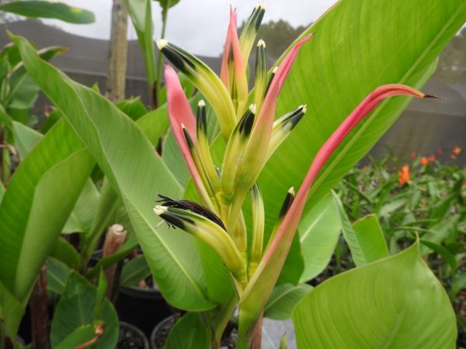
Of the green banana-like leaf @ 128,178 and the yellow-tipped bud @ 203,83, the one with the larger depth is the green banana-like leaf.
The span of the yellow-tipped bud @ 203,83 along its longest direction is 55 mm.
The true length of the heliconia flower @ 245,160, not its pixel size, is 167 mm.
